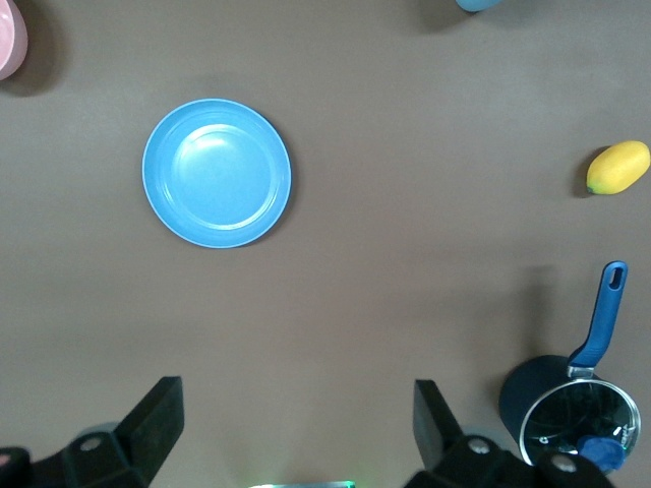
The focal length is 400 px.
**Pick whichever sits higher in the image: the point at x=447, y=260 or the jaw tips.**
The point at x=447, y=260.

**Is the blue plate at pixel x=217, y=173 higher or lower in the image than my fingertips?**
Higher.

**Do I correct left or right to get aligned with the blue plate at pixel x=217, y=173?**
Left.

